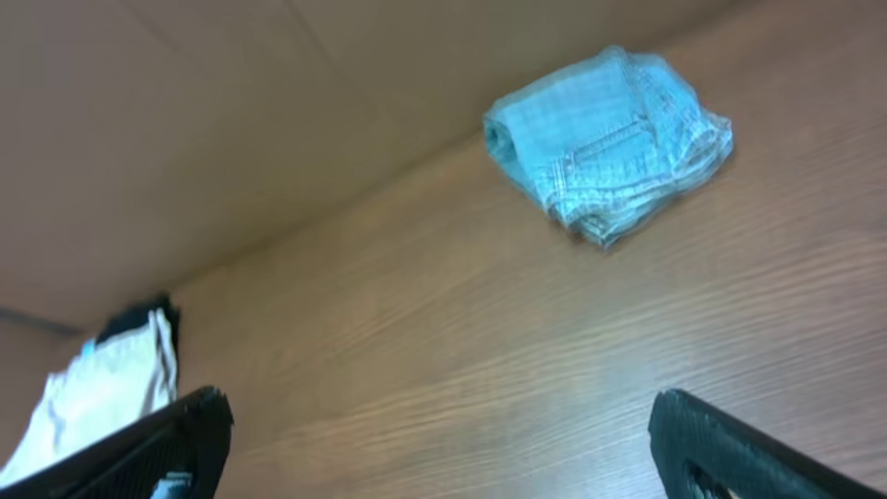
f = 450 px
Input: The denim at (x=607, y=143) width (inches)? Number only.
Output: 9.0
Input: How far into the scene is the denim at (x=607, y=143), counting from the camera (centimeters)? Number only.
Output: 54.6
